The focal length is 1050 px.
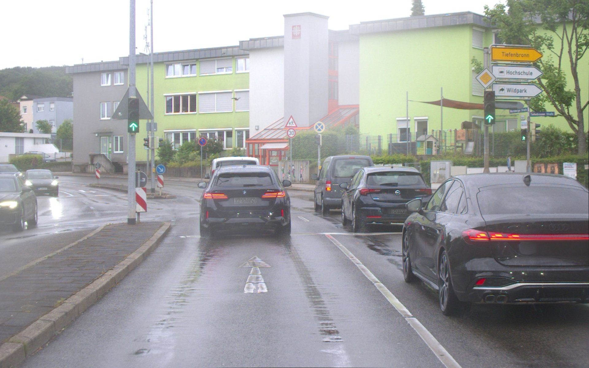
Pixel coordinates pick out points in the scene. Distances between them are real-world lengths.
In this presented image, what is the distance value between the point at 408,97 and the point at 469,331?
64.7 metres

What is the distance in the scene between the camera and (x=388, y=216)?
2221cm

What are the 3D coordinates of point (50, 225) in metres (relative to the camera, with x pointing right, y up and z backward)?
(-6.12, -1.15, -26.54)

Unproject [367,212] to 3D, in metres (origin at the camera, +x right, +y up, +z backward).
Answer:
(1.60, -0.69, -22.42)

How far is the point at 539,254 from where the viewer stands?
9.48 metres

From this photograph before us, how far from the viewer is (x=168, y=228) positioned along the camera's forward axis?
2279 centimetres

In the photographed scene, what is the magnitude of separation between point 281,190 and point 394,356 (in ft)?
41.7

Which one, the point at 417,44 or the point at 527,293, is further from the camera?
the point at 417,44

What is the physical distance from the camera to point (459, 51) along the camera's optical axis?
7131 cm

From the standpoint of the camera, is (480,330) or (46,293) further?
(46,293)

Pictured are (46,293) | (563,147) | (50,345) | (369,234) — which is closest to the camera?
(50,345)

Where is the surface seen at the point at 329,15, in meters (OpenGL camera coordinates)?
(2.71, 12.05, -77.25)

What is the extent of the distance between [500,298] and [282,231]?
11.7 m

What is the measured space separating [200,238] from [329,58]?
188 ft

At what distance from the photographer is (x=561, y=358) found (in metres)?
9.38

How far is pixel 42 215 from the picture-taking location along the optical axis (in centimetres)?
2873

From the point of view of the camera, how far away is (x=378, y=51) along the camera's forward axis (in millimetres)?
75011

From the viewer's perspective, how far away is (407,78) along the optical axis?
73.7 metres

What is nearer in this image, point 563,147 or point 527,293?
point 527,293

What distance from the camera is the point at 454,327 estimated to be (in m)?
9.79

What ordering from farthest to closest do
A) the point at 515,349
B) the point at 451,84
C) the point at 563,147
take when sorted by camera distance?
the point at 451,84
the point at 563,147
the point at 515,349

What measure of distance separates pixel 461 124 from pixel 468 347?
63.0m

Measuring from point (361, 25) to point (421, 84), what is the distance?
6.26 meters
